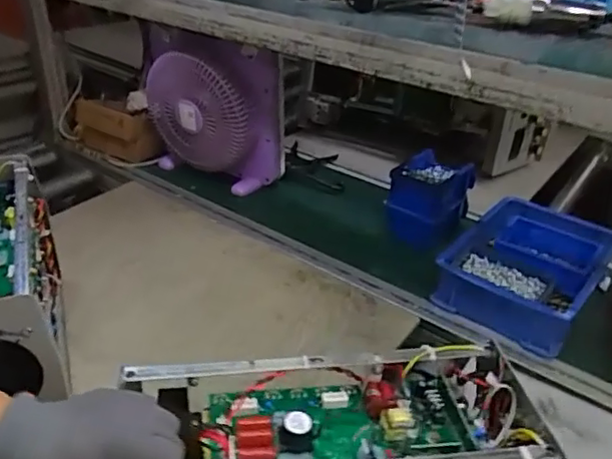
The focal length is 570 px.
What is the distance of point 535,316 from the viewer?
847 mm

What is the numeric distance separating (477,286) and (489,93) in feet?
0.996

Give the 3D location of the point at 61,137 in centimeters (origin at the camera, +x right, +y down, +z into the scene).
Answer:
(-59.2, -22.2, 135.9)

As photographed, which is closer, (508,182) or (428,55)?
(428,55)

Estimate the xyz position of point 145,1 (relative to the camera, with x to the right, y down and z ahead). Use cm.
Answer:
(-29.2, -41.6, 102.9)

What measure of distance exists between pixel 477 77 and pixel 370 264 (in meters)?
0.403

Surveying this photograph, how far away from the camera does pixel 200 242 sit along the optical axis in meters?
1.053

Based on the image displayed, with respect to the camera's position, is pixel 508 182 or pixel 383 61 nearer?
pixel 383 61

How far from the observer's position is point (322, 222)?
116.6 centimetres

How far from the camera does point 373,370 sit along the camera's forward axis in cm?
50.0

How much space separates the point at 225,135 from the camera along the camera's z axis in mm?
1182

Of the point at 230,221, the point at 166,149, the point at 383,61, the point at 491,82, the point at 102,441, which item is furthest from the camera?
the point at 166,149

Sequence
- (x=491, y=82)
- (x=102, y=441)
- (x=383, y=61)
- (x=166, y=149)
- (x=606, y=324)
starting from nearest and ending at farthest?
(x=102, y=441) < (x=491, y=82) < (x=383, y=61) < (x=606, y=324) < (x=166, y=149)

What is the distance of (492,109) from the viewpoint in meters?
1.275

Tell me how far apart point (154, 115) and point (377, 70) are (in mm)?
577

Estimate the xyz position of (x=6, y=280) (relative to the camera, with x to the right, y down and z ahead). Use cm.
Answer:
(-33.7, 5.7, 62.8)

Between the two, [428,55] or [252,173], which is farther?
[252,173]

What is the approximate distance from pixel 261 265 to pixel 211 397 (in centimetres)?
51.1

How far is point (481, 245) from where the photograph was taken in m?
0.978

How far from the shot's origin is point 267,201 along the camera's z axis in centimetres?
122.8

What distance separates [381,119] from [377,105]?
43 mm

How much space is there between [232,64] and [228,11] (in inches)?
6.40

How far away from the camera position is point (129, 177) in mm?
1260
